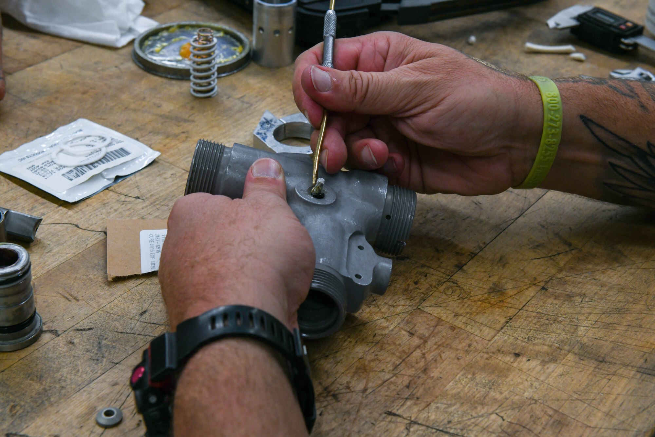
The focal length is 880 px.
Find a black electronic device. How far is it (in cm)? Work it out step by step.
Position in the image: (607, 30)
Endpoints: (571, 28), (640, 34)
Size in the image = √((640 − 571)² + (34 − 28)²) = 69 px
Real size ≈ 6.0 cm
Distance = focal length × real size / size in the image = 880 × 6.0 / 69 = 76.5 cm
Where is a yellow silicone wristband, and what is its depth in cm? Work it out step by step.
Position in the image: (547, 134)
Endpoints: (535, 186), (552, 81)
Size in the image = √((552 − 535)² + (186 − 81)²) = 106 px
Real size ≈ 6.6 cm
Distance = focal length × real size / size in the image = 880 × 6.6 / 106 = 54.8 cm
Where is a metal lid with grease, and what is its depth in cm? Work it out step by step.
Position in the image: (176, 51)
Endpoints: (133, 50), (249, 49)
Size in the image = √((249 − 133)² + (50 − 49)²) = 116 px
Real size ≈ 9.3 cm
Distance = focal length × real size / size in the image = 880 × 9.3 / 116 = 70.6 cm
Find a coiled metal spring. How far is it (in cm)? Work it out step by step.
Position in the image: (203, 64)
Endpoints: (203, 28), (203, 96)
Size in the image = 96 − 28 = 68 px
Real size ≈ 5.0 cm
Distance = focal length × real size / size in the image = 880 × 5.0 / 68 = 64.7 cm
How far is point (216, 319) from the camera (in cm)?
40.9
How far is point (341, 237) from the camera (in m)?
0.477
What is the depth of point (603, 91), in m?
0.559
